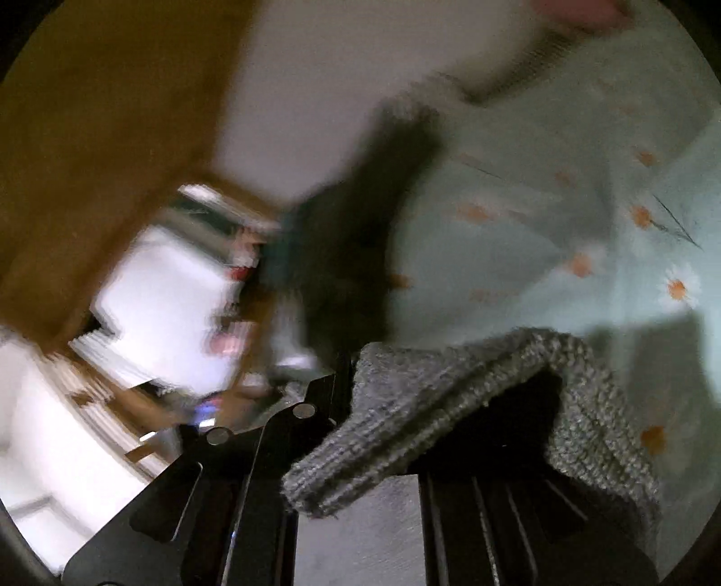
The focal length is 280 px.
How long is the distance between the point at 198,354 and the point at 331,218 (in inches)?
85.05

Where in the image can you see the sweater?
(451, 397)

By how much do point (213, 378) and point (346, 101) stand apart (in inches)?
86.18

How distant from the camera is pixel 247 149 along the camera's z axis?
1046 millimetres

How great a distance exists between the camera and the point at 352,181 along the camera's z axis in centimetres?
41.0

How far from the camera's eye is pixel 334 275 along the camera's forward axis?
390 millimetres

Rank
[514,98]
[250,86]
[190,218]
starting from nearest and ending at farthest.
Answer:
1. [514,98]
2. [250,86]
3. [190,218]

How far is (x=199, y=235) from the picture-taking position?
6.447 feet

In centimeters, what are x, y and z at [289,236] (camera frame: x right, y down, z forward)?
(-25.2, -18.2, 89.8)

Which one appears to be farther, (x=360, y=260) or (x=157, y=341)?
(x=157, y=341)

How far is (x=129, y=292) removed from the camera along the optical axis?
1.802m

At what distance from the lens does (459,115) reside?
36.7 centimetres

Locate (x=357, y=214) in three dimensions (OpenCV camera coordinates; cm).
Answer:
(-1.0, -11.0, 39.4)

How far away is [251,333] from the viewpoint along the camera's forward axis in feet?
3.436

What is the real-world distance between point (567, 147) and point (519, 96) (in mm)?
220

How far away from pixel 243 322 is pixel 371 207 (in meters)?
0.962

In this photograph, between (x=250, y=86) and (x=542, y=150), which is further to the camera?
(x=250, y=86)

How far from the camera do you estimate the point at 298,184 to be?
115.6 cm
